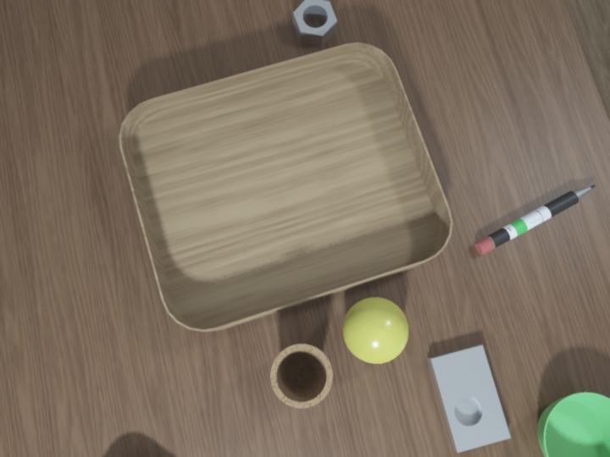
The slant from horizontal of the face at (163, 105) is 90 degrees.
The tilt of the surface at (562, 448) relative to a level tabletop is 0 degrees.
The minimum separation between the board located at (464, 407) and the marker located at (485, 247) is 83mm.
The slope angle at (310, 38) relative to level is 89 degrees.
